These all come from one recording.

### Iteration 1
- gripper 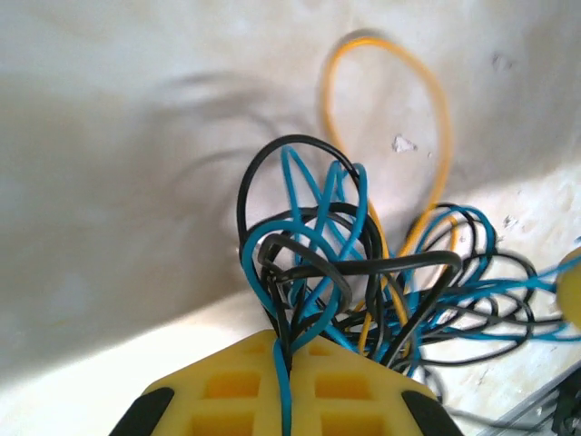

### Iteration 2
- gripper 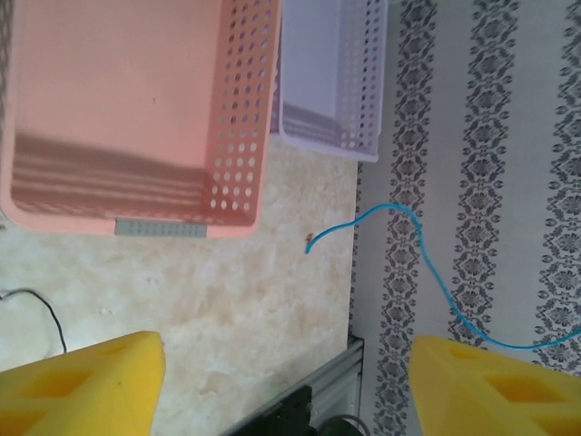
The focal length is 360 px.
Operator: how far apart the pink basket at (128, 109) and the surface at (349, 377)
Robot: ~0.655m.
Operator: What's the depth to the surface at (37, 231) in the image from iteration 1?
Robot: ~0.082m.
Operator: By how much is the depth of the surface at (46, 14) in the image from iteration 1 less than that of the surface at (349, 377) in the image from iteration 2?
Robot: 0.665m.
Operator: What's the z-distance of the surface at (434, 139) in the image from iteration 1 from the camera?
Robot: ~0.127m.
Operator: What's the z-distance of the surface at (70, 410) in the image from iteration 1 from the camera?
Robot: ~0.098m.
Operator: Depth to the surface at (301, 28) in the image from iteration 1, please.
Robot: ~0.094m.
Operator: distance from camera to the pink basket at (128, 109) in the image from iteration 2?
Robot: ~0.319m.
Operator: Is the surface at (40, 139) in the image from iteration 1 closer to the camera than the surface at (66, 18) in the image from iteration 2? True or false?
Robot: True.
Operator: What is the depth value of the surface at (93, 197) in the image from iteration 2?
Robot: ~0.302m.
